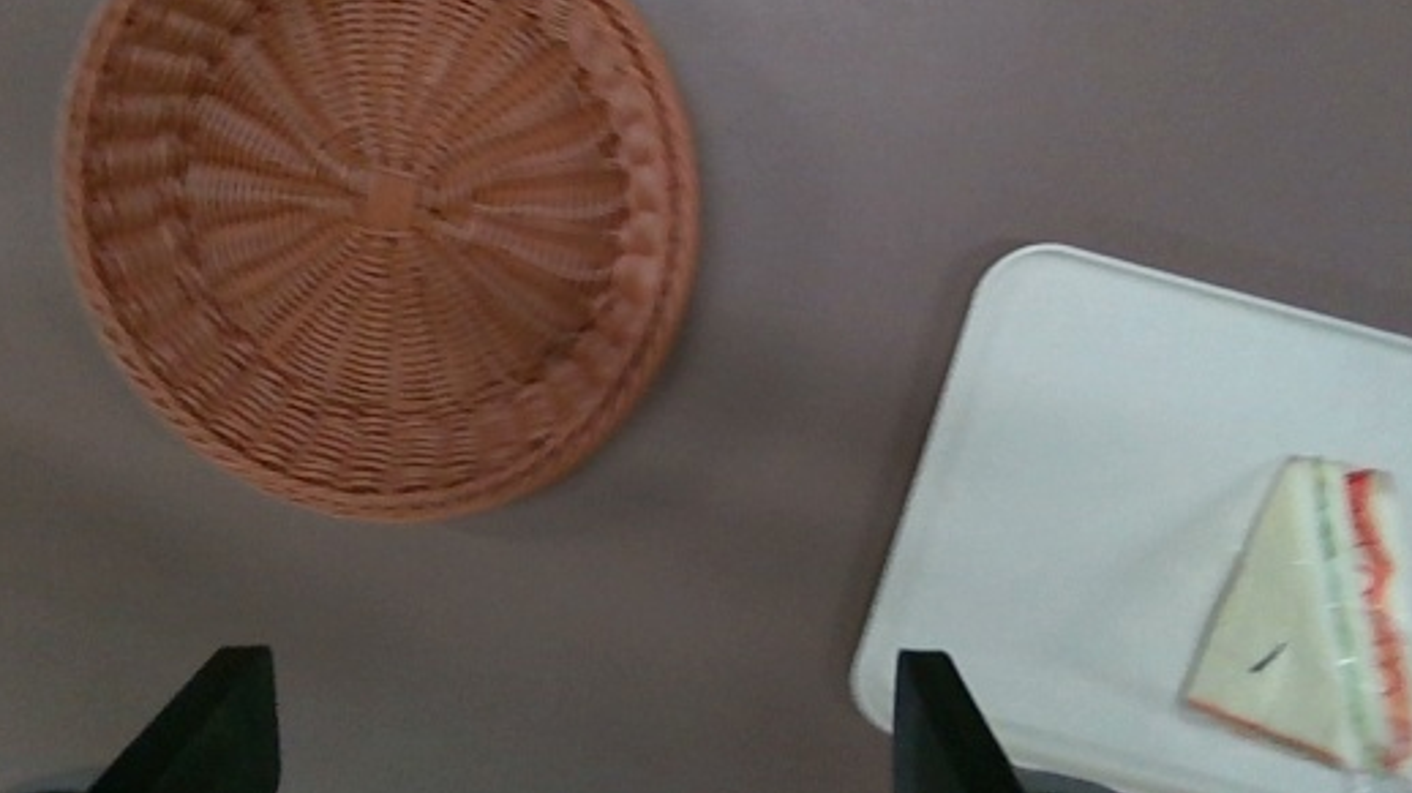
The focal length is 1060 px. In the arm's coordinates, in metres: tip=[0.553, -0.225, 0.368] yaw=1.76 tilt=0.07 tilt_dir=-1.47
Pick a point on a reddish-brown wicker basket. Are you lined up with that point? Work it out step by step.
Reddish-brown wicker basket: pixel (374, 189)
Where the gripper would land: (699, 312)
Gap right in the image ≈ -0.155 m
Gap up in the image ≈ 0.063 m
Image right, in the arm's axes = (cos(yaw), sin(yaw)) = (cos(1.76), sin(1.76)) = (-0.188, 0.982)
Image up, in the arm's axes = (-sin(yaw), cos(yaw)) = (-0.982, -0.188)
Move = gap right * image right + gap up * image up = -0.155 * (-0.188, 0.982) + 0.063 * (-0.982, -0.188) = (-0.033, -0.164) m
Target = tip + move = (0.553, -0.225) + (-0.033, -0.164) = (0.520, -0.389) m
Length of the move = sqrt((-0.033)^2 + (-0.164)^2) = 0.167 m
Lined up (within 0.02 m)? 0.167 >= 0.02, so no
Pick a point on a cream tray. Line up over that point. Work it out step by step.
Cream tray: pixel (1075, 448)
Where the gripper would land: (699, 312)
Gap right in the image ≈ 0.186 m
Gap up in the image ≈ -0.068 m
Image right, in the arm's axes = (cos(yaw), sin(yaw)) = (cos(1.76), sin(1.76)) = (-0.188, 0.982)
Image up, in the arm's axes = (-sin(yaw), cos(yaw)) = (-0.982, -0.188)
Move = gap right * image right + gap up * image up = 0.186 * (-0.188, 0.982) + (-0.068) * (-0.982, -0.188) = (0.032, 0.195) m
Target = tip + move = (0.553, -0.225) + (0.032, 0.195) = (0.585, -0.030) m
Length of the move = sqrt(0.032^2 + 0.195^2) = 0.198 m
Lined up before moving (within 0.02 m)? 0.198 >= 0.02, so no
